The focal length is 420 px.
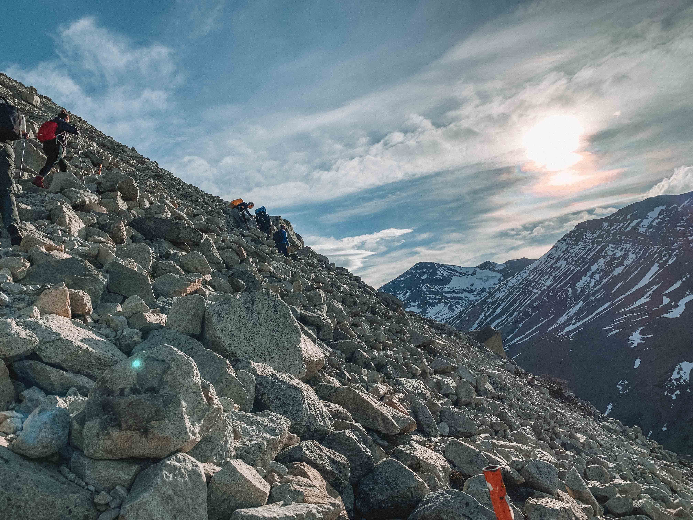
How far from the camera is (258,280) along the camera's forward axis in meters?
11.7

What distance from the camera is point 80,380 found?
4.50 meters

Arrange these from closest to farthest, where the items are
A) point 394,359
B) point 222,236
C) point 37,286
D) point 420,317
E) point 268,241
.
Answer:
point 37,286 → point 394,359 → point 222,236 → point 268,241 → point 420,317

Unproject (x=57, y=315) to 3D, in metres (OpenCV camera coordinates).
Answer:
(-3.67, 0.70, 5.29)

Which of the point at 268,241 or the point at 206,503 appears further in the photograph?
the point at 268,241

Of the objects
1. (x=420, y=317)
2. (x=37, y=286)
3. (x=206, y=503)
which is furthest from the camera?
(x=420, y=317)

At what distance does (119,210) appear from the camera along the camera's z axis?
34.9 feet

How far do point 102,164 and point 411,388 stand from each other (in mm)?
13253

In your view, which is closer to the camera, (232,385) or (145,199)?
(232,385)

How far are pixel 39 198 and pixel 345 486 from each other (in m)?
8.78

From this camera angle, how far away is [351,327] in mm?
13703

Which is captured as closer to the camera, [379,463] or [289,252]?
[379,463]

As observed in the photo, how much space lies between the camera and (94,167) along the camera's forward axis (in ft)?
47.6

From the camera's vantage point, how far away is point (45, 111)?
20.0 m

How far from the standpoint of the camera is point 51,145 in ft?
35.6

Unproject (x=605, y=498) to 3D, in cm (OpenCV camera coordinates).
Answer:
(510, 469, 818)

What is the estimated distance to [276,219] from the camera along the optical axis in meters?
23.8

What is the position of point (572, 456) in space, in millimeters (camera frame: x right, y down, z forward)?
(5995, 5212, 11008)

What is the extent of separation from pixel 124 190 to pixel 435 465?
1072 cm

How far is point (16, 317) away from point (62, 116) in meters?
8.86

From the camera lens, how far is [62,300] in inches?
212

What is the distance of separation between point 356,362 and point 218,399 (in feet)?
19.6

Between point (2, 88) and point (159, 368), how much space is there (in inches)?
880
